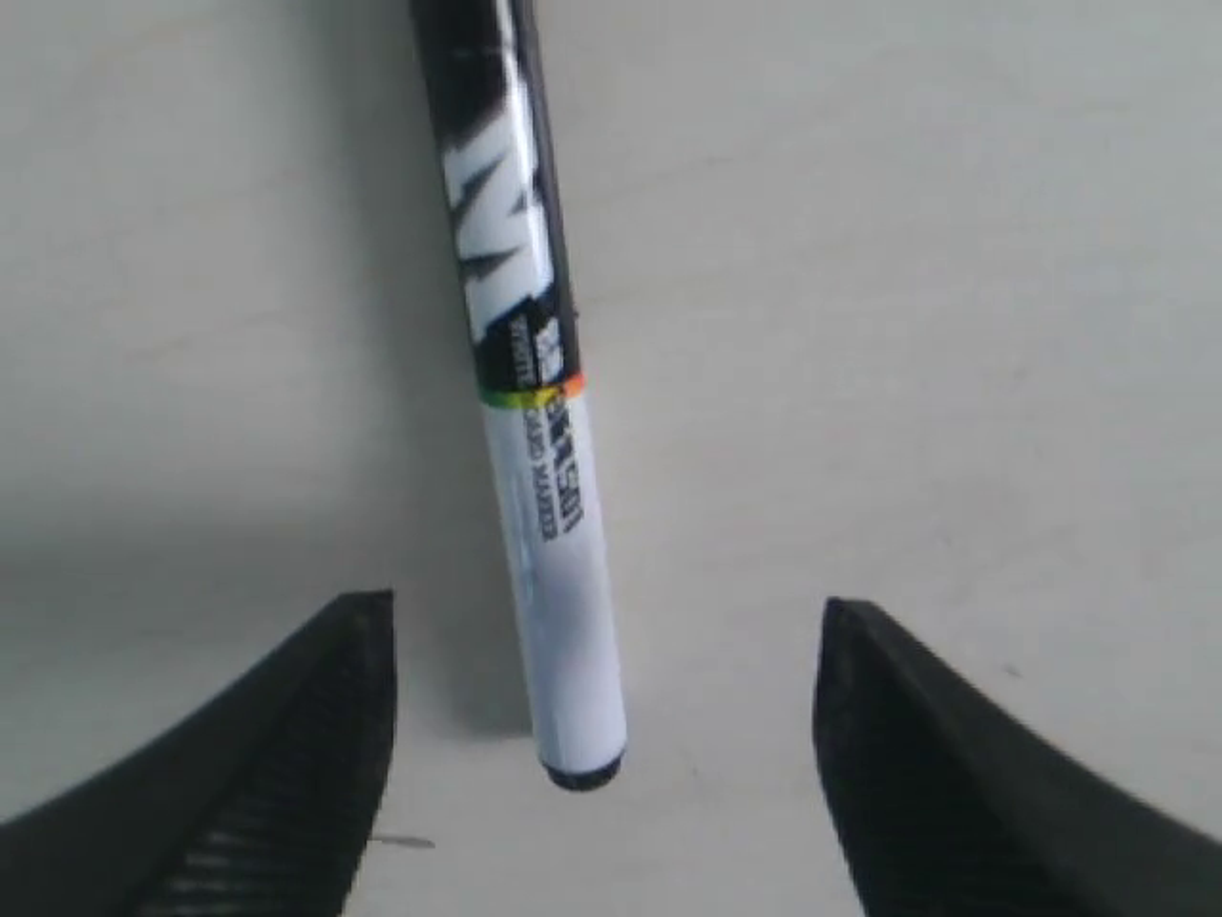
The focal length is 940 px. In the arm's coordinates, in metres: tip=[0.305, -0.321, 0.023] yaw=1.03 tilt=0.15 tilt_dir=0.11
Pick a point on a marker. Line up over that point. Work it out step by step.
Marker: pixel (548, 537)
Spot straight below the gripper: (605, 565)
Gap right in the image ≈ -0.008 m
Gap up in the image ≈ 0.006 m
Image right, in the arm's axes = (cos(yaw), sin(yaw)) = (cos(1.03), sin(1.03)) = (0.515, 0.857)
Image up, in the arm's axes = (-sin(yaw), cos(yaw)) = (-0.857, 0.515)
Move = gap right × image right + gap up × image up = -0.008 × (0.515, 0.857) + 0.006 × (-0.857, 0.515) = (-0.009, -0.004) m
Goal = tip + move = (0.305, -0.321) + (-0.009, -0.004) = (0.296, -0.325) m
Distance to move = √((-0.009)² + (-0.004)²) = 0.010 m
Already lined up (within 0.02 m)? 0.010 < 0.02, so yes
